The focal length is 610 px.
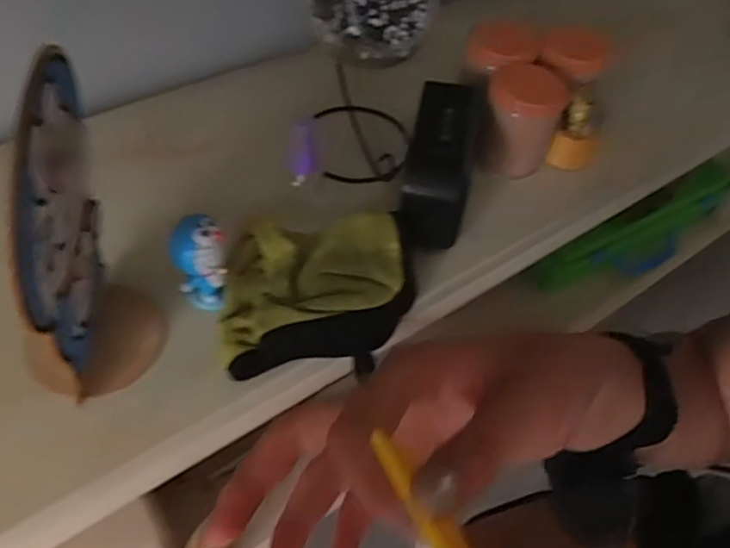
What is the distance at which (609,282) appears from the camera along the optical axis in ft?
3.127

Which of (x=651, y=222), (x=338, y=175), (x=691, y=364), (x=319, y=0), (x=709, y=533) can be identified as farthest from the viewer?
(x=651, y=222)

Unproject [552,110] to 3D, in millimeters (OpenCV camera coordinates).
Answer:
(156, -136, 511)

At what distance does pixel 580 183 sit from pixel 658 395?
31.3cm

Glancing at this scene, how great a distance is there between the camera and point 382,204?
20.62 inches

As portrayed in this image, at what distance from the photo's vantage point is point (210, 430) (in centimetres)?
40.4

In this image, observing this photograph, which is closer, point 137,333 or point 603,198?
point 137,333

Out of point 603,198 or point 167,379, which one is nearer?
point 167,379

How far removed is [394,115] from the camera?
1.869 feet

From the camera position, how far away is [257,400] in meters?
0.416

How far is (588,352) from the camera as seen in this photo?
10.29 inches

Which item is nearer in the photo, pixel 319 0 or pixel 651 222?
pixel 319 0

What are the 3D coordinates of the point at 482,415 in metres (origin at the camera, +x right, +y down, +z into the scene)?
(0.038, 0.046, 0.197)

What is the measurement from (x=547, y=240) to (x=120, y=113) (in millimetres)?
396

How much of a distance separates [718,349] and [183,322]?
13.55 inches

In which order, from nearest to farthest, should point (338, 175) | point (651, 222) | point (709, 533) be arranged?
1. point (709, 533)
2. point (338, 175)
3. point (651, 222)

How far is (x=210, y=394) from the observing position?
16.00 inches

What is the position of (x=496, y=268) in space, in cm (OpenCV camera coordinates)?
(10.8, -0.5, 50.4)

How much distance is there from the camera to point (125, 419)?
38.4cm

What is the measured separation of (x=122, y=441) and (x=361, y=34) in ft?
1.047

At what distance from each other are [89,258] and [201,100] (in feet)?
0.773

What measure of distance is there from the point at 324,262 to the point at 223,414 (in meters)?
0.122

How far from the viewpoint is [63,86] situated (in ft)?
1.052
